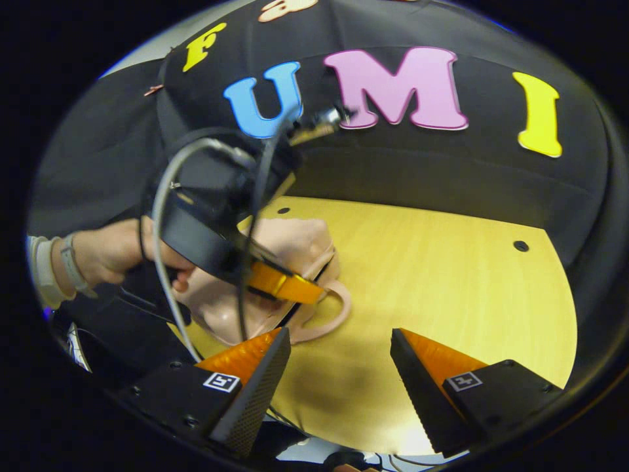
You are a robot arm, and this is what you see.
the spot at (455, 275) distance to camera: 38.0 centimeters
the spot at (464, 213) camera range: 56.2 centimeters
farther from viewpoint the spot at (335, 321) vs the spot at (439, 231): the spot at (439, 231)
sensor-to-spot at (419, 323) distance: 31.0 centimeters
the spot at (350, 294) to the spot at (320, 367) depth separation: 12.6 centimeters
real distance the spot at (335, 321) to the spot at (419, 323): 15.5 centimeters
